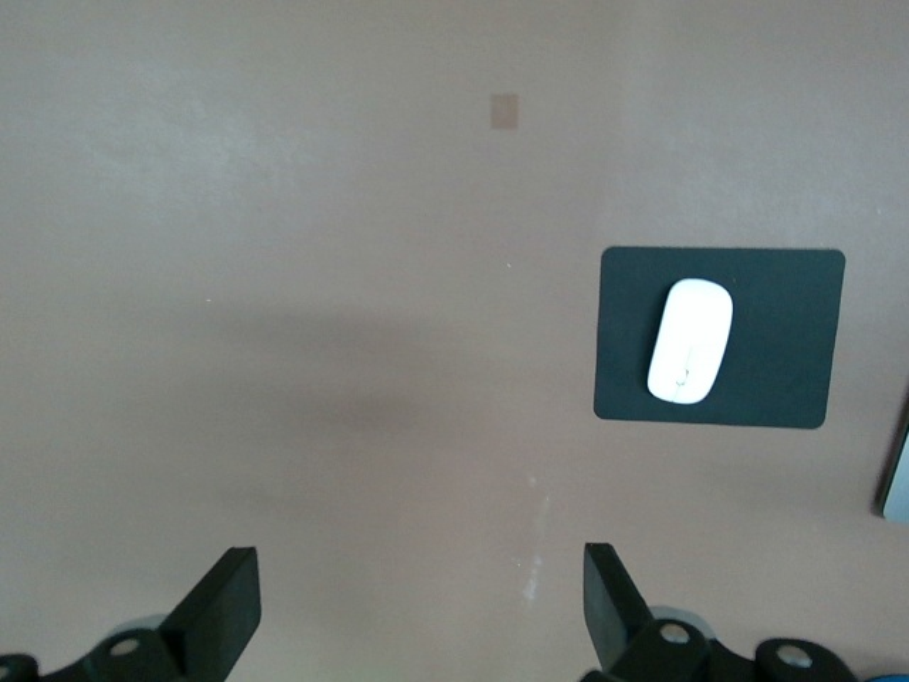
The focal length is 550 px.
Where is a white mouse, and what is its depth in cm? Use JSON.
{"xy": [696, 326], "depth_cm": 48.1}
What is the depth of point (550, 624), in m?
0.575
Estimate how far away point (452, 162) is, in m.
0.506
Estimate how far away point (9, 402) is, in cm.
62.3
